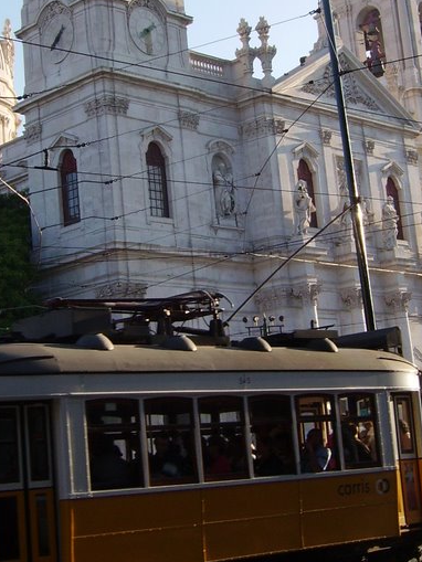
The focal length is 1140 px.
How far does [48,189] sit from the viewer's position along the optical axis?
38.2m

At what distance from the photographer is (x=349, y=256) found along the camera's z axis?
42.4 metres

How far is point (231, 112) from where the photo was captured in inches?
1620

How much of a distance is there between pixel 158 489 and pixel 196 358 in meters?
1.43

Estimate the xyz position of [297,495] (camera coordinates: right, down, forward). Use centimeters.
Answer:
(97, 238, 1292)

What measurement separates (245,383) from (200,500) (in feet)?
4.51

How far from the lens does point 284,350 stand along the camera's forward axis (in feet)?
43.8

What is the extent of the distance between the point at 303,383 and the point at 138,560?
9.56ft

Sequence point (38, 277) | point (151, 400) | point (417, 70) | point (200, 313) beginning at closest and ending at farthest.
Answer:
point (151, 400) < point (200, 313) < point (38, 277) < point (417, 70)

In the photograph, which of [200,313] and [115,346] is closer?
[115,346]

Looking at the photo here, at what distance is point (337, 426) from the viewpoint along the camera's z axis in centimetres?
1355

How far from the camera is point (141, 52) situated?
38.1 meters

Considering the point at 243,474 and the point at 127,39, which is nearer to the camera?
the point at 243,474

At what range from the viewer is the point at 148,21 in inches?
1522

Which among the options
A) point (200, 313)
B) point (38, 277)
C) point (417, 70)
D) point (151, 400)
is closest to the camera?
point (151, 400)

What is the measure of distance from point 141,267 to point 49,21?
9.47m

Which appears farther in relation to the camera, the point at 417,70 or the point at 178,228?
the point at 417,70

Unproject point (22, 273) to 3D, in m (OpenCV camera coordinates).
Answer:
(-5.73, -0.24, 34.84)

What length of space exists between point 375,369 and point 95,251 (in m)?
22.2

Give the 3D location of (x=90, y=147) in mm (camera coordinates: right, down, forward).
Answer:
(-3886, -4293, 36547)

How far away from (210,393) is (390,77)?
39822mm

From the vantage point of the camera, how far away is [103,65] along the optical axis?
120ft

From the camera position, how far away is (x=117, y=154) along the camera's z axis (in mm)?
36213
